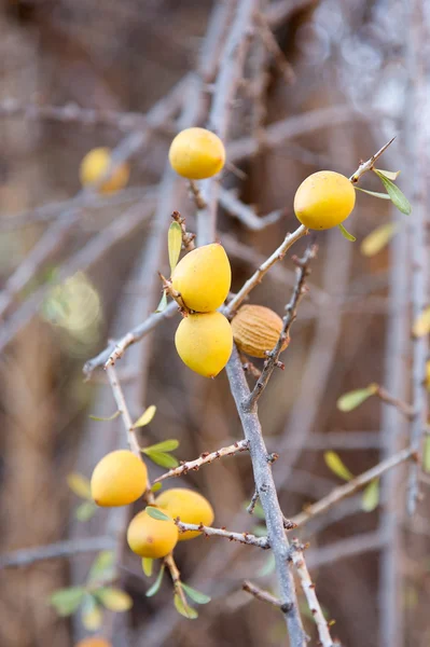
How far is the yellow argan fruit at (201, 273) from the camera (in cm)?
76.5
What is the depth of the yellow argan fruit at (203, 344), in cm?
76.8
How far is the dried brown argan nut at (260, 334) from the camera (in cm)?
80.8
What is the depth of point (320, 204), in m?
0.758
